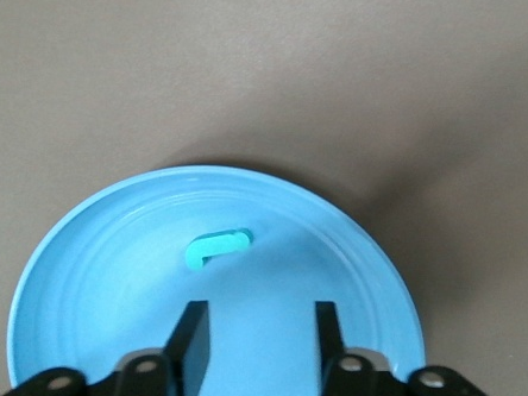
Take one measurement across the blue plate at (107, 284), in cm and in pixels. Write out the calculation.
Actual size ≈ 18.1 cm
Opposite edges: (34, 251), (423, 354)
Size in the image = √((423 - 34)² + (354 - 251)²) = 402 px
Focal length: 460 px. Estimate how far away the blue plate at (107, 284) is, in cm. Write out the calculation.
Distance = focal length × actual size / size in the image = 460 × 18.1 / 402 = 20.7 cm
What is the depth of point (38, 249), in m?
0.204
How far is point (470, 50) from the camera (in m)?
0.209
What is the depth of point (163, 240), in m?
0.224
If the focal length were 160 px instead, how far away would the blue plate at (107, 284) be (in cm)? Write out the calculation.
Distance = focal length × actual size / size in the image = 160 × 18.1 / 402 = 7.2 cm
